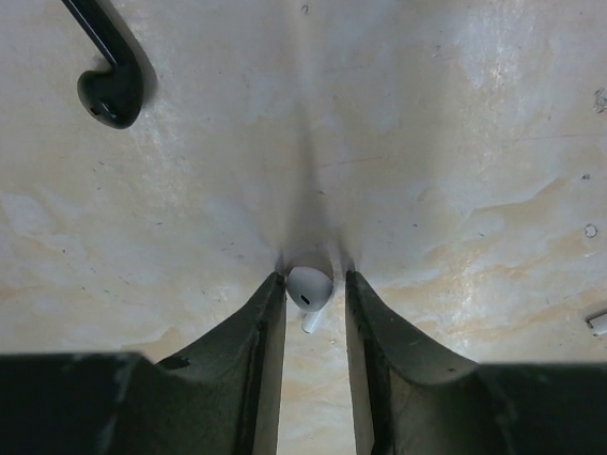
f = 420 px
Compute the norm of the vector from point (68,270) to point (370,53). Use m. 0.126 m.
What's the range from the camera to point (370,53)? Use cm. 10.4 cm.
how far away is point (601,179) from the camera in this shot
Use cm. 12.4 cm.
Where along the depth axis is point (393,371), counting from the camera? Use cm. 6.7 cm.
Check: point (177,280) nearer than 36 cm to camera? Yes.
